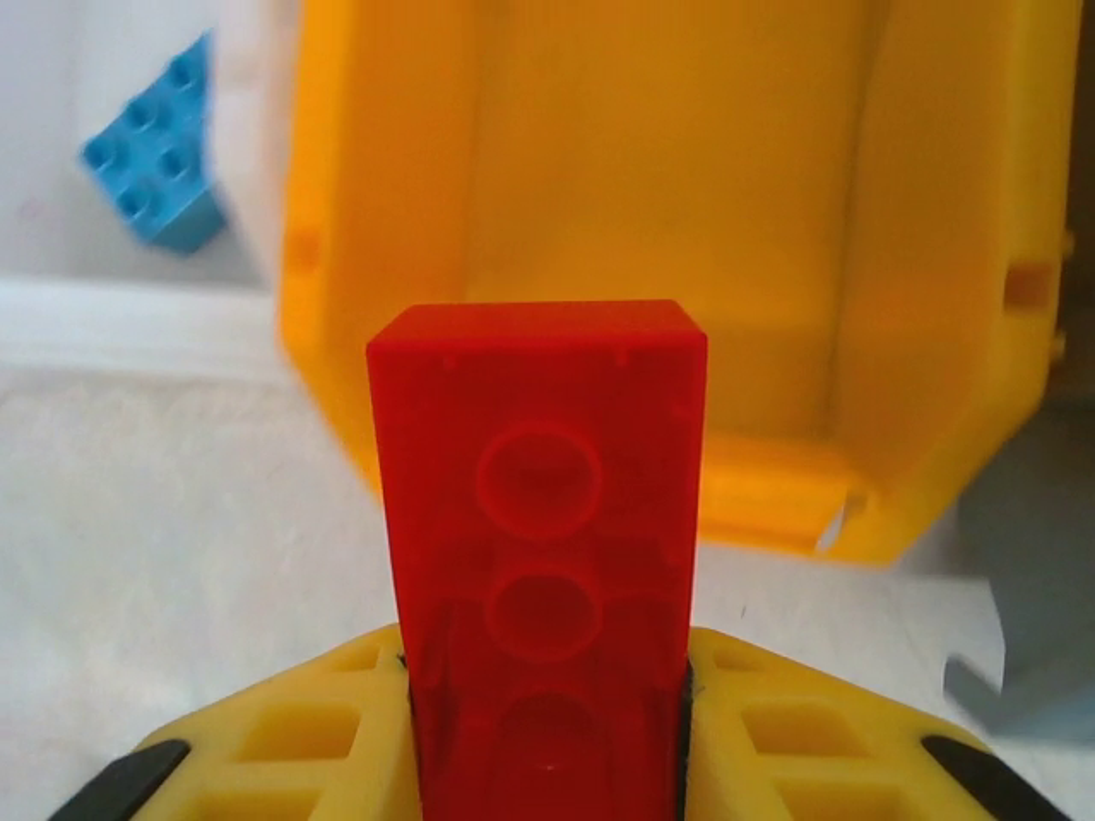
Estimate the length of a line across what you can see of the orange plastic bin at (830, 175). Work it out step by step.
True size ≈ 12.1 cm
Edges: (286, 233), (1055, 287)
Size in pixels = sqrt((1055 - 286)^2 + (287 - 233)^2) = 771 px
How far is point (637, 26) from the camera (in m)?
0.17
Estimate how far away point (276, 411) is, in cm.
20.1
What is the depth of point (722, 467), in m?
0.14
